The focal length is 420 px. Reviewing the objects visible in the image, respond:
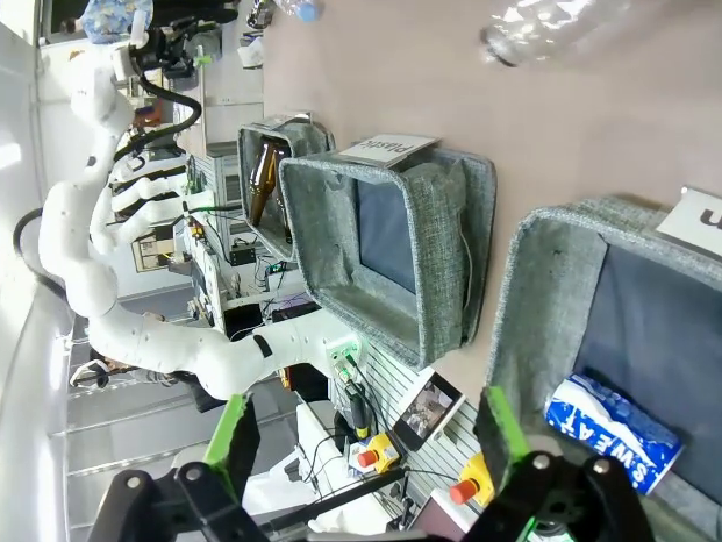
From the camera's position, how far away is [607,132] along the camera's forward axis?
0.28m

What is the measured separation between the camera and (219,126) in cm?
246.2

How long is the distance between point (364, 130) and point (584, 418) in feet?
1.55

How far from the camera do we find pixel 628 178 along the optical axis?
27.6 centimetres

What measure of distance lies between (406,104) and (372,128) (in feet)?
0.28

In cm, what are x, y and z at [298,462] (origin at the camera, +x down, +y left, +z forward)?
(62.3, 20.5, 126.0)

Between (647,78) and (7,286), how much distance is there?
4367mm

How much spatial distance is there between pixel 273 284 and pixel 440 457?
1.99 metres

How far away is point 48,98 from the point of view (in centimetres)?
387.9

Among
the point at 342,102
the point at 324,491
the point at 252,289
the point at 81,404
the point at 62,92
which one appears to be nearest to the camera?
the point at 342,102

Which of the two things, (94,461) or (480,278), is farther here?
(94,461)

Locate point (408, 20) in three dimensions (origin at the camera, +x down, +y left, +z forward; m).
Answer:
(-0.308, -0.059, 0.450)

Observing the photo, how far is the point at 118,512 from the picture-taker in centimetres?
7.8

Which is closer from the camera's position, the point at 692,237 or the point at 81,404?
the point at 692,237

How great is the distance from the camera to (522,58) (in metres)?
0.33

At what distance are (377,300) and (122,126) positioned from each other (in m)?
0.68

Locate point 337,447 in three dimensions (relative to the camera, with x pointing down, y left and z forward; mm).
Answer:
(500, 66, 1119)

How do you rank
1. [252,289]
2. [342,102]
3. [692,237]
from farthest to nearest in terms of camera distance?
[252,289] → [342,102] → [692,237]

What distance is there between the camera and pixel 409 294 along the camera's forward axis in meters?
0.56

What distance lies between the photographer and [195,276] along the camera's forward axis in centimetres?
283.1

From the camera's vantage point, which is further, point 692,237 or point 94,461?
point 94,461

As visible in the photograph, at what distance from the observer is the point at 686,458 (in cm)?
24.5

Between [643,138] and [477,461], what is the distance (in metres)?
0.57
